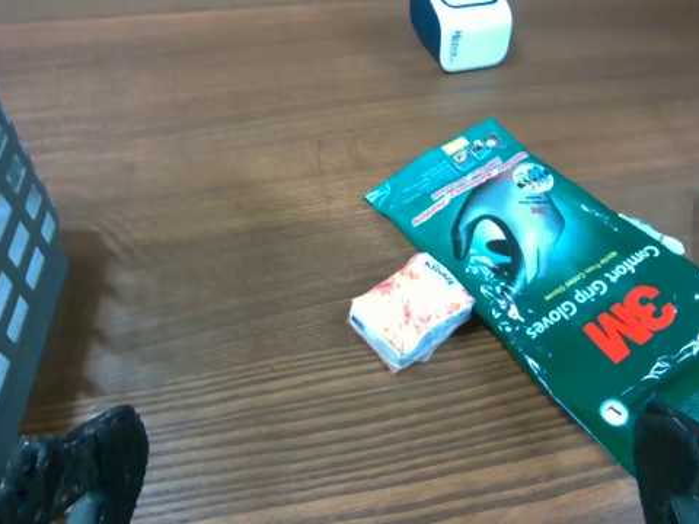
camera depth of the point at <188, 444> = 0.290 m.
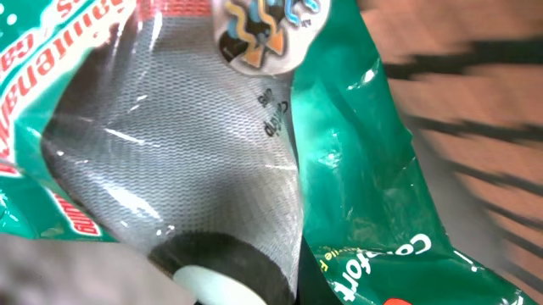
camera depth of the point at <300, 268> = 0.072 m.
